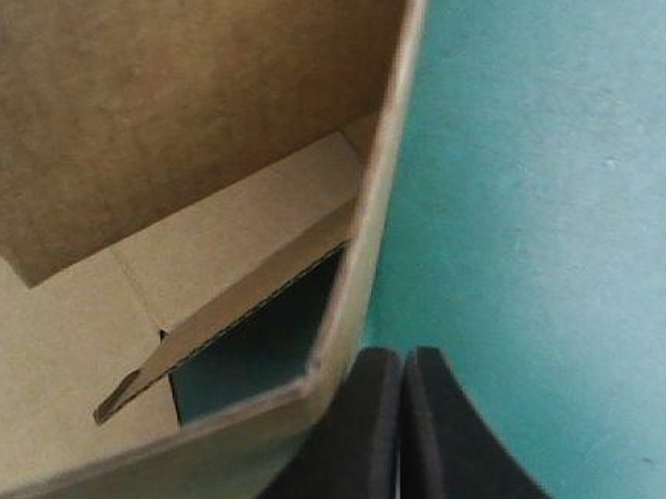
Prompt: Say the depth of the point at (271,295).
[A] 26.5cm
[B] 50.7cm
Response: A

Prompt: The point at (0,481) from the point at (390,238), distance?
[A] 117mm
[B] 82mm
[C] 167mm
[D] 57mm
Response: C

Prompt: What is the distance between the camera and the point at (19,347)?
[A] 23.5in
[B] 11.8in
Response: B

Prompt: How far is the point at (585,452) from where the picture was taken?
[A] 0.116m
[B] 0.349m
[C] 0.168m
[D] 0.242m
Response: D

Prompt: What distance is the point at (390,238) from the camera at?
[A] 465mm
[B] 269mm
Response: B

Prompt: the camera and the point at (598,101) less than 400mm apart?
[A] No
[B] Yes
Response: B

